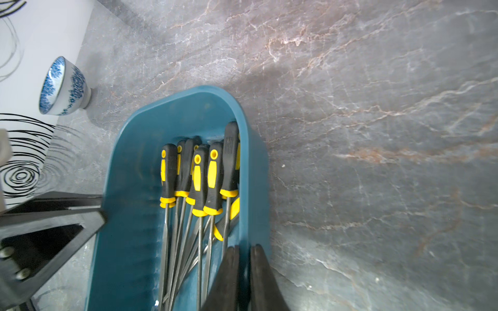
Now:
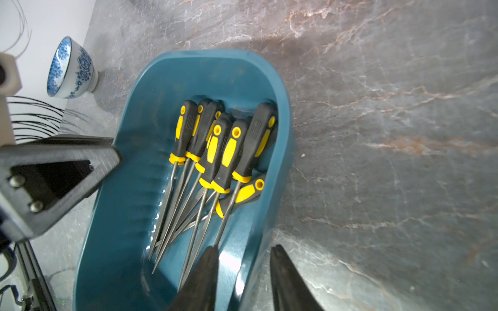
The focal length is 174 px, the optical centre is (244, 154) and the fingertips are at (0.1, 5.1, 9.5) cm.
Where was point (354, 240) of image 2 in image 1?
[329, 240]
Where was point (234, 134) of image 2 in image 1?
[212, 156]
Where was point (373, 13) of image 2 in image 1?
[337, 43]
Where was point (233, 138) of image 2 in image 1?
[212, 160]
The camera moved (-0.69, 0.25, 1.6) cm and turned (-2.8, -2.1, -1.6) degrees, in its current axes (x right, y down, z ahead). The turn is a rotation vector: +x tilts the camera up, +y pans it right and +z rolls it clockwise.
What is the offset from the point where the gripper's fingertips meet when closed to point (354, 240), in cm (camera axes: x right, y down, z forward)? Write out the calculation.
Same point in image 1: (329, 240)
Lens distortion: small
Without the rotation = (329, 240) rotated by (2.8, 2.1, 1.6) degrees = (333, 234)
Parallax in x = 333 − 354 = -21 px
Pixels from centre = 333 − 244 = 89 px
Depth = (focal length × move right − pixels from centre × move ahead) ÷ parallax = (174 × (-0.69) − 89 × 1.6) ÷ (-21) = (-120.06 − 142.4) ÷ (-21) = -262.46 ÷ (-21) = 12.5 cm
Right of the camera ≈ 8.0 cm
Down from the camera ≈ 5.7 cm
From the fingertips = (right, down, depth) − fingertips = (8.0, 5.7, 12.5) − (0.1, 5.1, 9.5) = (7.9, 0.6, 3.0) cm
If I closed now, would that point be between the fingertips? no
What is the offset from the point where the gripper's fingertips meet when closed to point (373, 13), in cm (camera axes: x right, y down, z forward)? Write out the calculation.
Same point in image 1: (337, 43)
Lens distortion: small
Without the rotation = (337, 43) rotated by (2.8, 2.1, 1.6) degrees = (352, 31)
Parallax in x = 352 − 373 = -21 px
Pixels from centre = 352 − 244 = 108 px
Depth = (focal length × move right − pixels from centre × move ahead) ÷ parallax = (174 × (-0.69) − 108 × 1.6) ÷ (-21) = (-120.06 − 172.8) ÷ (-21) = -292.86 ÷ (-21) = 13.9 cm
Right of the camera ≈ 10.3 cm
Down from the camera ≈ -10.6 cm
From the fingertips = (right, down, depth) − fingertips = (10.3, -10.6, 13.9) − (0.1, 5.1, 9.5) = (10.2, -15.7, 4.4) cm
If I closed now, would that point be between the fingertips? no
